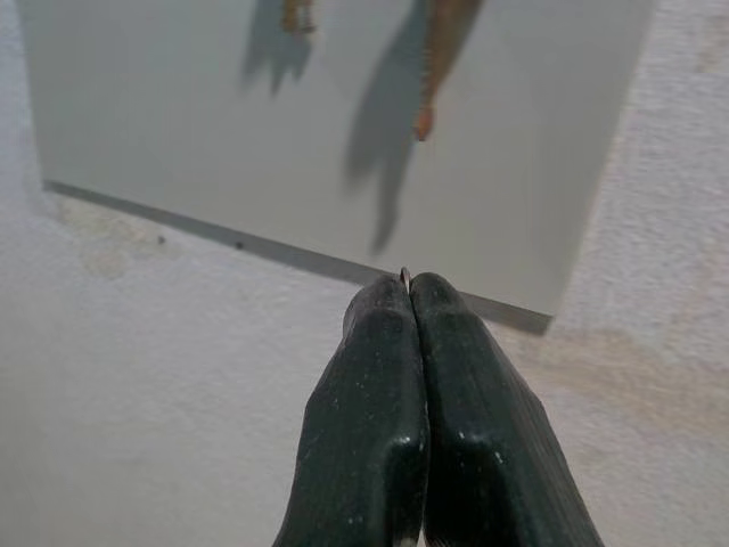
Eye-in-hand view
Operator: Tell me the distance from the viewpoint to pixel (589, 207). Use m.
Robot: ~0.166 m
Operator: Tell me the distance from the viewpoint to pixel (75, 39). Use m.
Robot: ~0.227 m
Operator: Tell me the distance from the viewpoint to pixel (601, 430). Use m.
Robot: ~0.196 m
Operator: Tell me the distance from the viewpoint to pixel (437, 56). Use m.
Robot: ~0.165 m
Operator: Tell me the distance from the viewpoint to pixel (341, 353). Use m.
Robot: ~0.072 m
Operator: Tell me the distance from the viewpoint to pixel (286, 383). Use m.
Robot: ~0.254 m
